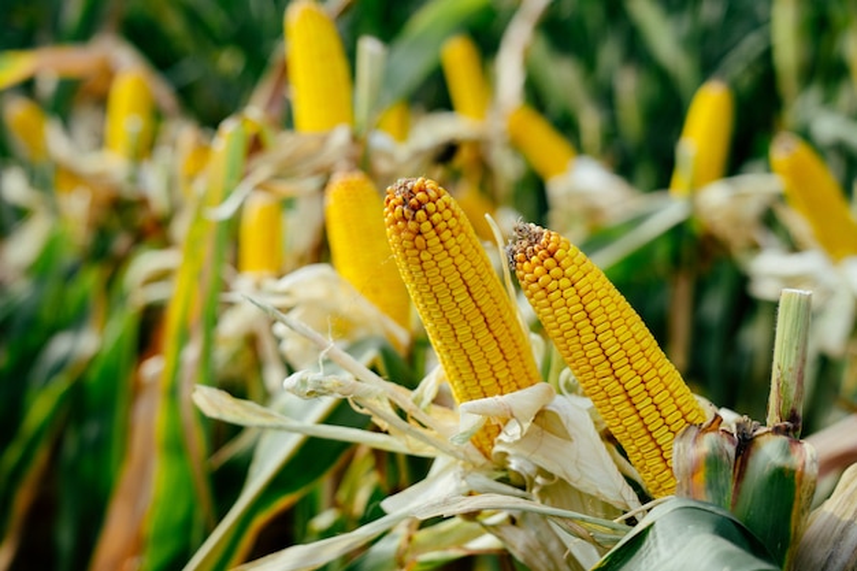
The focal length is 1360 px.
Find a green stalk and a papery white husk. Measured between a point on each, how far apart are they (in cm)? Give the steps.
Green stalk: at (789, 360), depth ≈ 73.1 cm
Papery white husk: at (552, 442), depth ≈ 81.6 cm
Difference across the image ≈ 13.1 cm
Depth difference = 81.6 - 73.1 = 8.5 cm
Distance = sqrt(difference across the image^2 + depth difference^2) = sqrt(13.1^2 + 8.5^2) = 15.6 cm
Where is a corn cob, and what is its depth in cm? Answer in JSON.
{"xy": [456, 296], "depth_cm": 77.2}
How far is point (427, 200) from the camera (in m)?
0.75
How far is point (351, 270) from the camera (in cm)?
100.8
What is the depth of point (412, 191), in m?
0.75
